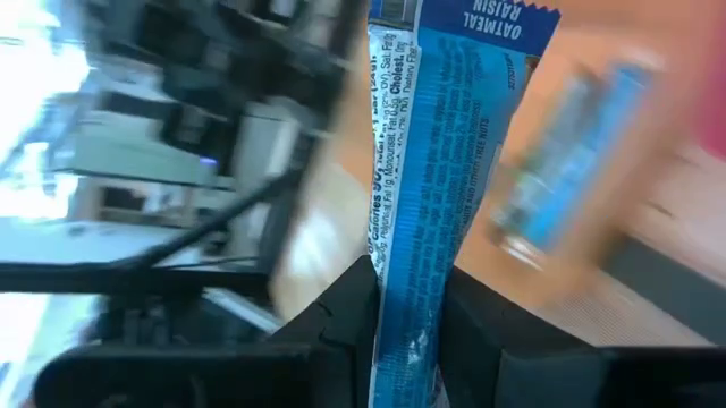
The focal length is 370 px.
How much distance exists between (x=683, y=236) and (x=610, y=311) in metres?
0.054

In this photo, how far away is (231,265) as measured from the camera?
2.127ft

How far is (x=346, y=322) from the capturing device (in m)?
0.066

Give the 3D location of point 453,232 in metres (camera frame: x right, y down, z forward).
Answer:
(0.020, 0.006, 0.084)

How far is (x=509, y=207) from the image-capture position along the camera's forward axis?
0.243m

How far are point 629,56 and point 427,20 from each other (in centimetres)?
20.7

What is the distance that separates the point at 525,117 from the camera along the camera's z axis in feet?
0.899

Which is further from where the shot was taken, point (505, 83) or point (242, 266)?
point (242, 266)

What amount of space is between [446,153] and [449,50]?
0.022m

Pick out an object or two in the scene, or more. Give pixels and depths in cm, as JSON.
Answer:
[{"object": "blue granola bar", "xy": [437, 136], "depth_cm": 8.1}]

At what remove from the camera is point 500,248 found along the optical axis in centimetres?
26.9

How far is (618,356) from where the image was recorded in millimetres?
35

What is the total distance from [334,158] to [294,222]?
0.156 metres

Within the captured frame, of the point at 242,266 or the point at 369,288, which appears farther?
the point at 242,266

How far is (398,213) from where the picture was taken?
0.084m

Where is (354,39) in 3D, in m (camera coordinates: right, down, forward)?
(-0.014, -0.237, 0.522)

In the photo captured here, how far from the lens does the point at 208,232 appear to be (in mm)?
572

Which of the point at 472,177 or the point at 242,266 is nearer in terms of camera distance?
the point at 472,177
